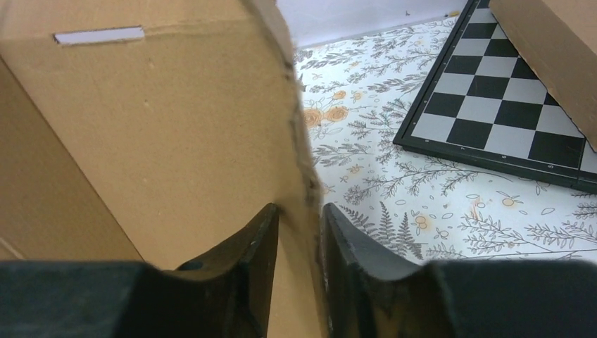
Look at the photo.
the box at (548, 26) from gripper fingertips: 32.0 centimetres
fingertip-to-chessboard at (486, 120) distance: 25.9 centimetres
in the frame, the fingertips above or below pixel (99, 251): above
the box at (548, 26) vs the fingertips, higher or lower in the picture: higher
